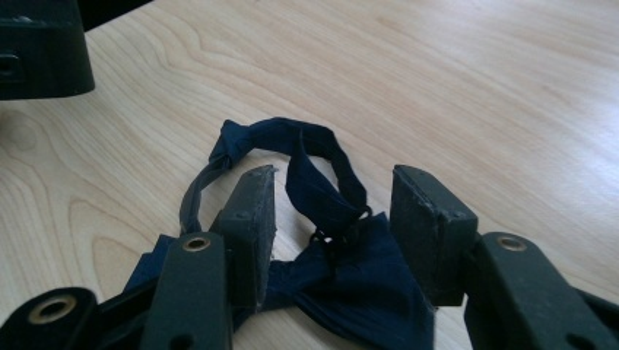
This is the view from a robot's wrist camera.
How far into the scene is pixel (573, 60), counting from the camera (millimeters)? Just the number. 191
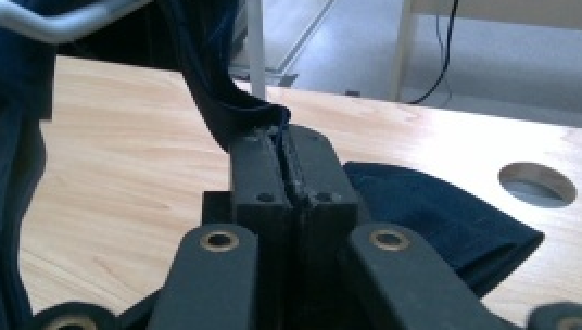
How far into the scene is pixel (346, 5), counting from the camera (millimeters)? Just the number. 2298
